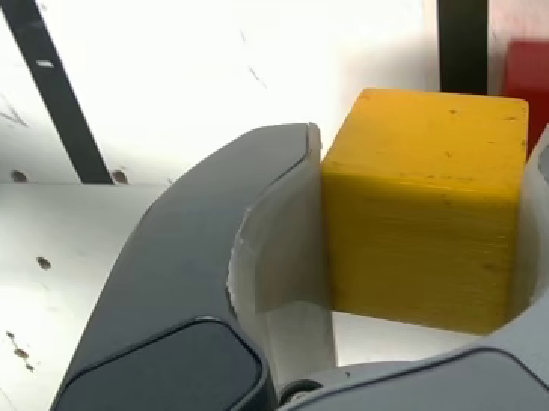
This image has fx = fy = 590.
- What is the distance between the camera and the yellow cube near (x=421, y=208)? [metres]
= 0.108
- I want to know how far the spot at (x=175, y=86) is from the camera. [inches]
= 10.4
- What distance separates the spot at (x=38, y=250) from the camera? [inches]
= 14.6
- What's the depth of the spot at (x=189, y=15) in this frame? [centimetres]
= 24.1
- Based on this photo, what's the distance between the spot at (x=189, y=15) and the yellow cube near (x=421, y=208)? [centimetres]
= 16.7
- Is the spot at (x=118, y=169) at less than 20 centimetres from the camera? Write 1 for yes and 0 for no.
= 0
